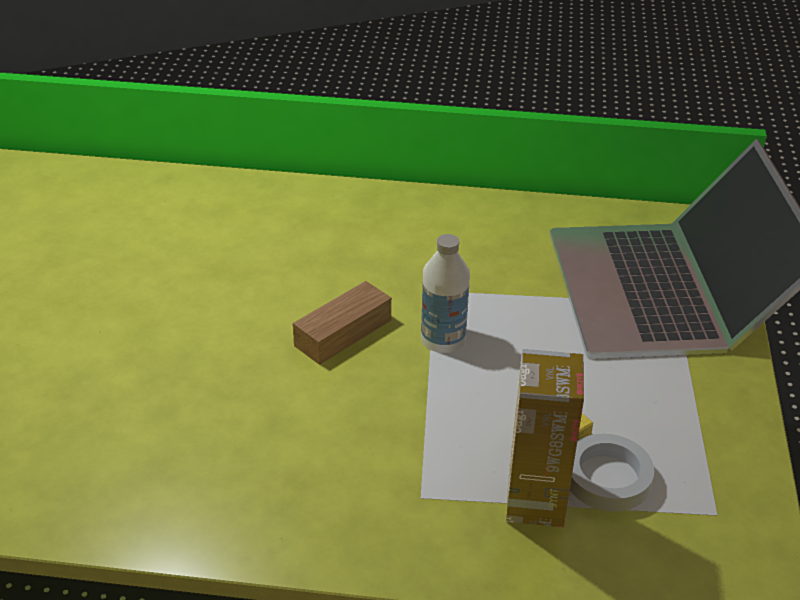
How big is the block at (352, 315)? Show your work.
Actual size ≈ 15.0 cm
Endpoints: (298, 348), (387, 295)
Size in pixels = √((387 - 298)² + (348 - 295)²) = 104 px
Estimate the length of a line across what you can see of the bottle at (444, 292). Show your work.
Actual size ≈ 6.3 cm
Endpoints: (422, 292), (468, 294)
Size in pixels = √((468 - 422)² + (294 - 292)²) = 46 px
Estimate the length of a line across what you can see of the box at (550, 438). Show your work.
Actual size ≈ 7.1 cm
Endpoints: (513, 434), (577, 441)
Size in pixels = √((577 - 513)² + (441 - 434)²) = 64 px
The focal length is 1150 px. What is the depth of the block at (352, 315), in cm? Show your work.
Depth = focal length · actual size / size in pixels = 1150 · 15.0 / 104 = 165.9 cm
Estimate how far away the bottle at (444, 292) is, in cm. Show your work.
Depth = focal length · actual size / size in pixels = 1150 · 6.3 / 46 = 157.5 cm
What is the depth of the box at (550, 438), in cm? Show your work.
Depth = focal length · actual size / size in pixels = 1150 · 7.1 / 64 = 127.6 cm
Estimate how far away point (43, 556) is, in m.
1.342
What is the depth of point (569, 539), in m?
1.372
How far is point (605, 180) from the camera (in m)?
1.928
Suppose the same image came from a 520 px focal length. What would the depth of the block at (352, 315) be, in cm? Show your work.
Depth = focal length · actual size / size in pixels = 520 · 15.0 / 104 = 75.0 cm
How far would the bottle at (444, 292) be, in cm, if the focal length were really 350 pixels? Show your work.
Depth = focal length · actual size / size in pixels = 350 · 6.3 / 46 = 47.9 cm
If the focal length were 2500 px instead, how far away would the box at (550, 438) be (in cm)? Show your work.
Depth = focal length · actual size / size in pixels = 2500 · 7.1 / 64 = 277.3 cm
